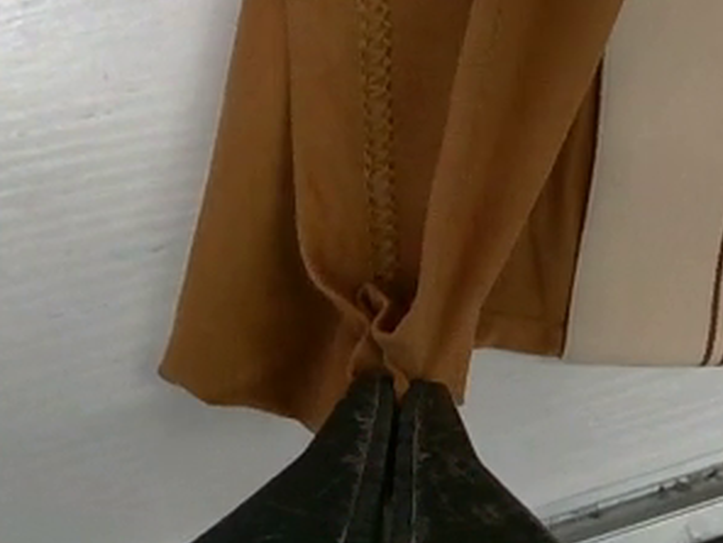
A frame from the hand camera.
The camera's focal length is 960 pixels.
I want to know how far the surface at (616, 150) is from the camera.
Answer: From the lens, the surface at (616, 150) is about 174mm away.
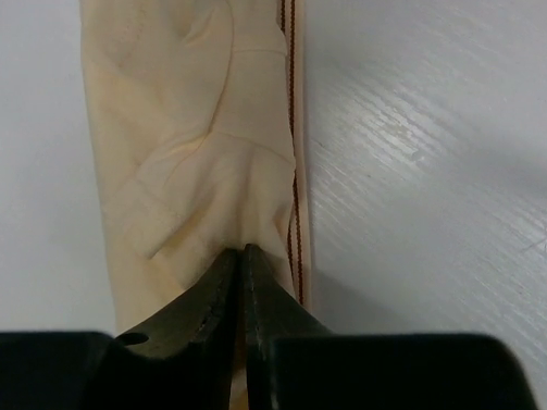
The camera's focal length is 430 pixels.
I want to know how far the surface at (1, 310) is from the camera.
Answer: From the lens, the surface at (1, 310) is about 201mm away.
